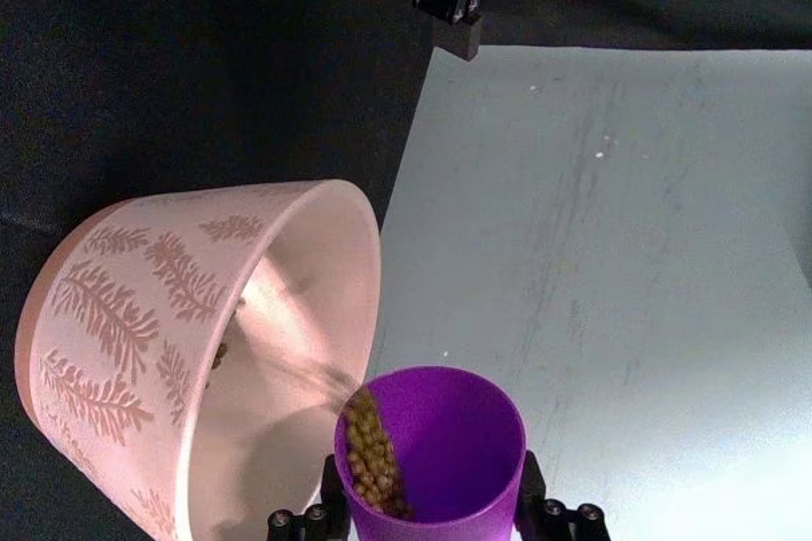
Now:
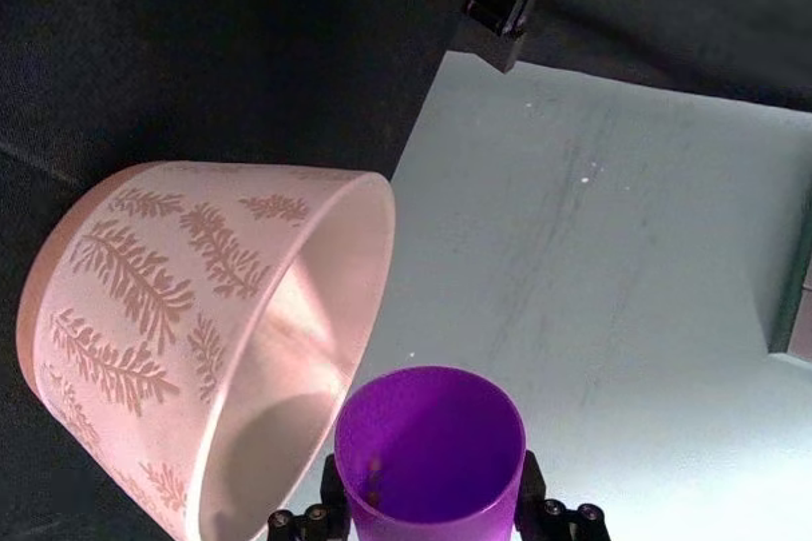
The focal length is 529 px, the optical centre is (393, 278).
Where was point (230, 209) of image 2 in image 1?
[191, 235]
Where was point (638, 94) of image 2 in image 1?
[645, 59]
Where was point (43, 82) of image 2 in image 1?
[3, 139]
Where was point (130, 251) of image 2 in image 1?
[102, 289]
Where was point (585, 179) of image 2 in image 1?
[599, 154]
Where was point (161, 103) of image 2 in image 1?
[129, 142]
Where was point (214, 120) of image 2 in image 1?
[189, 151]
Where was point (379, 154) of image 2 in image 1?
[377, 159]
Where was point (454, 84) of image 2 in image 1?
[454, 78]
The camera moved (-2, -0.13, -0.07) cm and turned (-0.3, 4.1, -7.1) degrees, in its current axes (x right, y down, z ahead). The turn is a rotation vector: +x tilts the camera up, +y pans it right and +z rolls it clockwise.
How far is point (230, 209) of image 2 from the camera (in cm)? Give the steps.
Match in image 1: (191, 235)
Lens distortion: small
With the camera's turn undone = (191, 235) rotated by (0.3, -4.1, 7.1) degrees = (154, 203)
Shift in x = 154 − 230 = -76 px
Pixels from centre = 154 − 393 = -239 px
Depth = (focal length × move right − pixels from centre × move ahead) ÷ shift = (529 × (-2) − (-239) × (-0.07)) ÷ (-76) = (-1058 − 16.73) ÷ (-76) = -1074.73 ÷ (-76) = 14.1 cm
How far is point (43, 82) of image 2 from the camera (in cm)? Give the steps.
Match in image 1: (3, 139)
Lens distortion: small
With the camera's turn undone = (3, 139) rotated by (0.3, -4.1, 7.1) degrees = (-37, 76)
Shift in x = -37 − 43 = -80 px
Pixels from centre = -37 − 393 = -430 px
Depth = (focal length × move right − pixels from centre × move ahead) ÷ shift = (529 × (-2) − (-430) × (-0.07)) ÷ (-80) = (-1058 − 30.1) ÷ (-80) = -1088.1 ÷ (-80) = 13.6 cm
